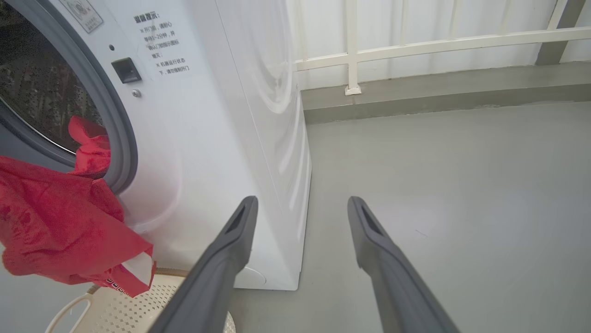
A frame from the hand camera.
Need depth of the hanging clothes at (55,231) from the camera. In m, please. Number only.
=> 0.232
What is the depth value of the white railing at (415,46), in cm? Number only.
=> 98.1
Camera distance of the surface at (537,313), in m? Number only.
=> 0.380
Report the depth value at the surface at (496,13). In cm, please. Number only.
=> 87.2
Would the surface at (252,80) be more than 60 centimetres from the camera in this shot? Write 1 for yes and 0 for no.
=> 0
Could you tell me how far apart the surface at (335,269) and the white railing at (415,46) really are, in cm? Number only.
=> 103.0
